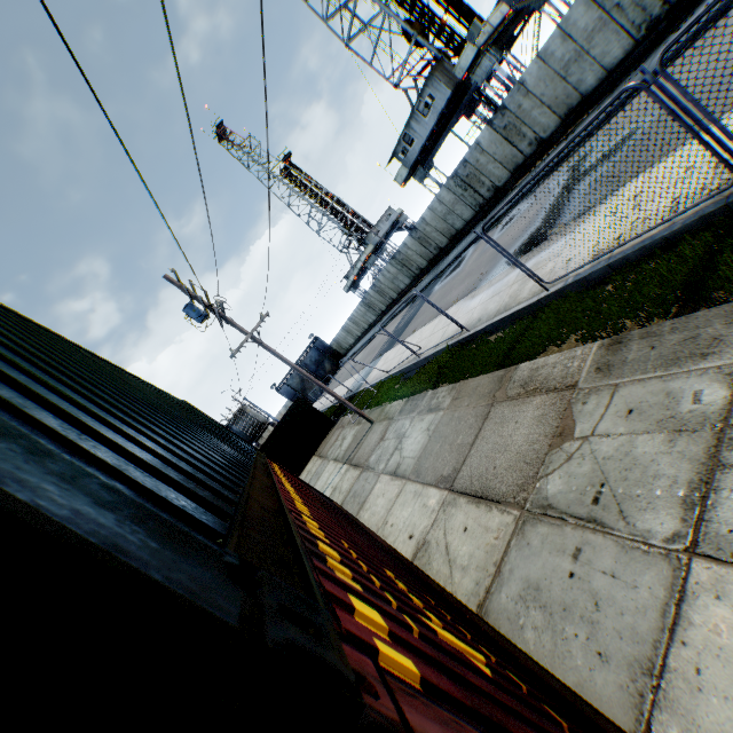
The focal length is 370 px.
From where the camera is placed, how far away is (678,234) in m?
5.81

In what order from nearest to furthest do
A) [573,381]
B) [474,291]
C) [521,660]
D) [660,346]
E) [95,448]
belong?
[95,448]
[521,660]
[660,346]
[573,381]
[474,291]

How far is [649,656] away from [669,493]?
1364mm

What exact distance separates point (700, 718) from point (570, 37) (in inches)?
827

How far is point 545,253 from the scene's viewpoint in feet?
33.1

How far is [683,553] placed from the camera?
2996 millimetres

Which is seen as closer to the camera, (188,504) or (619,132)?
(188,504)

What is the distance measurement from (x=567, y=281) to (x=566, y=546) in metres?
5.88

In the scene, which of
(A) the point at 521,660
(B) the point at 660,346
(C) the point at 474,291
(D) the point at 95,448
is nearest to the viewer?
(D) the point at 95,448

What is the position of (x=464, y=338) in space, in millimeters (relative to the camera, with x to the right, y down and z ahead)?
(3154, -904, 11805)

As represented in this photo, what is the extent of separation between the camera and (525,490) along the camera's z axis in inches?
198

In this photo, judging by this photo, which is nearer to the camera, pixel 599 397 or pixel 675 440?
pixel 675 440

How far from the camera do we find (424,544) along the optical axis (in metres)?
6.32

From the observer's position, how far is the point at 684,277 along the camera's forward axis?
506 centimetres

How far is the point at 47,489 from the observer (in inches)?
19.8

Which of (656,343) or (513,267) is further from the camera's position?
(513,267)

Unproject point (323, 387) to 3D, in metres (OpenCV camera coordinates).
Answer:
(-1.72, 0.85, 14.70)

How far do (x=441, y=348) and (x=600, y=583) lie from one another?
1018 centimetres

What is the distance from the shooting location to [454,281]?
20516 mm

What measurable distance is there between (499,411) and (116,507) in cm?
700

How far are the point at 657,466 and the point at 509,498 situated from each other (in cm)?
200

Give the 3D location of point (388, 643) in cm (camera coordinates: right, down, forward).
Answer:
(8, 93, 124)

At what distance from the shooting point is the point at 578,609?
3430mm
